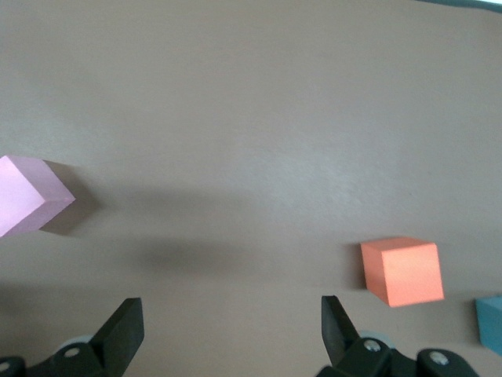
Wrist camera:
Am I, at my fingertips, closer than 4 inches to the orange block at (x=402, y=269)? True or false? False
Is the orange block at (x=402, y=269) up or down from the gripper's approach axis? Down
